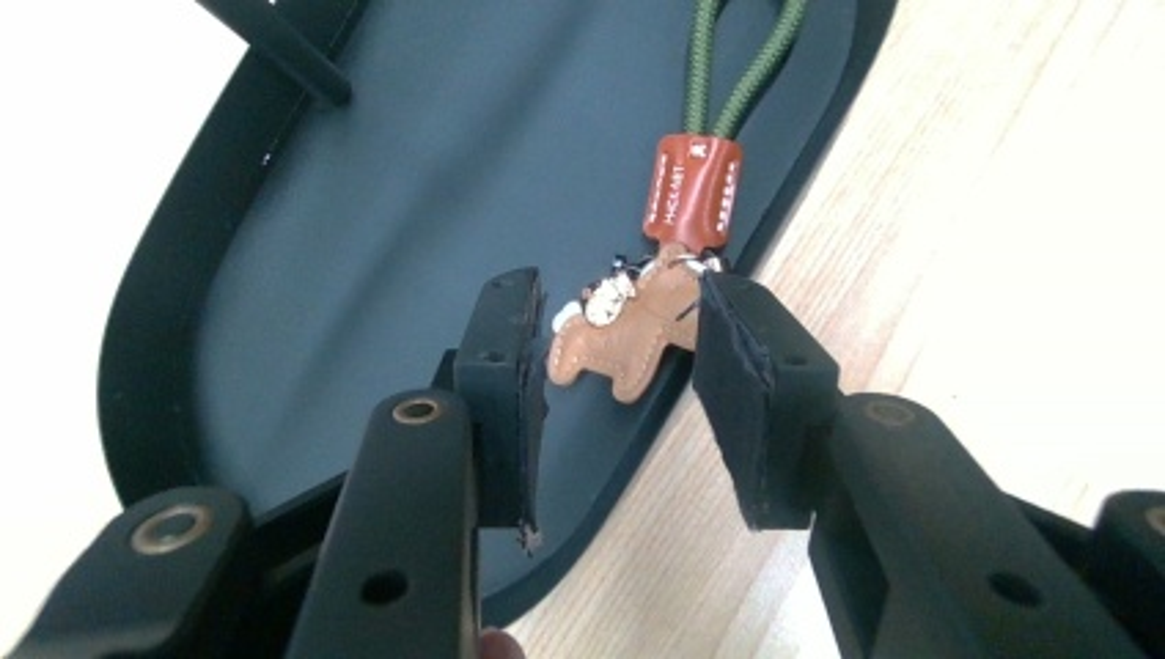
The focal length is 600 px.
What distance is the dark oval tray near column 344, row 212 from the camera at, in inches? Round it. Maybe 8 in.
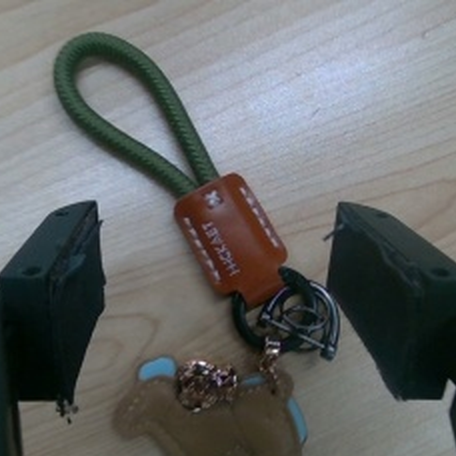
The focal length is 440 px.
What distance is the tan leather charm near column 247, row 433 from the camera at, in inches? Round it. Maybe 5 in.
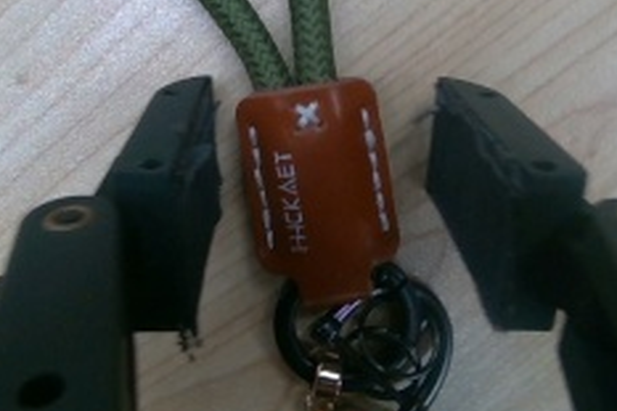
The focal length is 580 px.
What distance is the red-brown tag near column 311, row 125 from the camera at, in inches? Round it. Maybe 4 in.
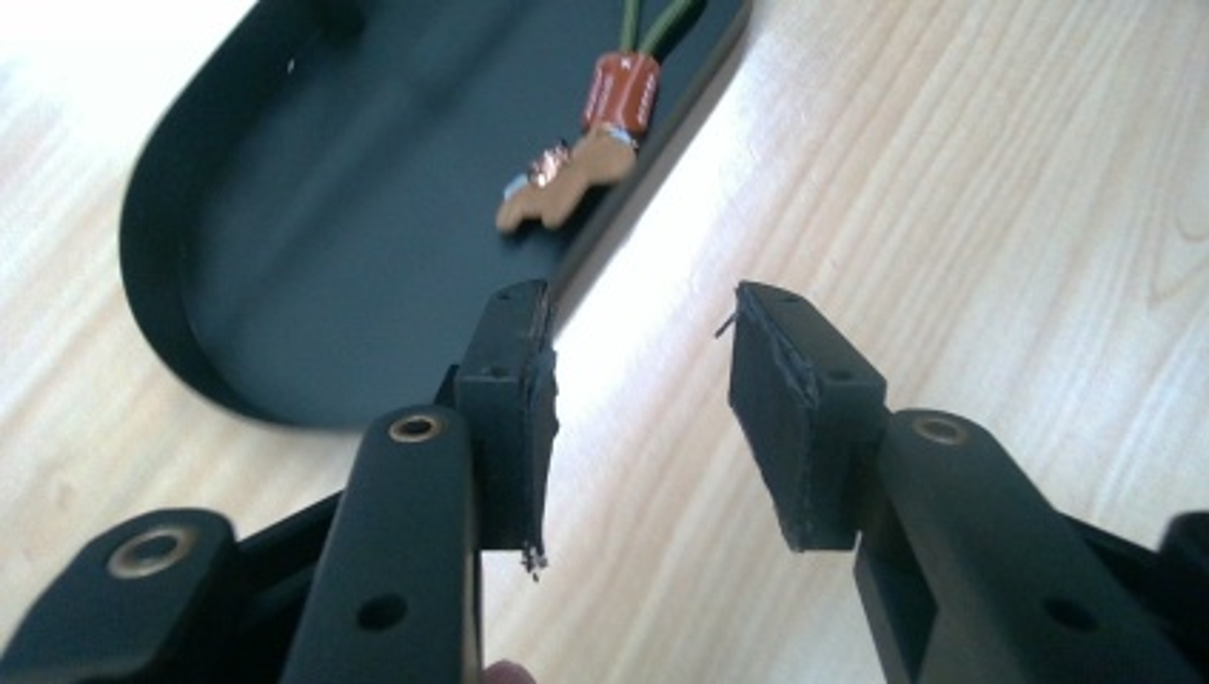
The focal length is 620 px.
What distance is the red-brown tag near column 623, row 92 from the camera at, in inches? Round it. Maybe 9 in.
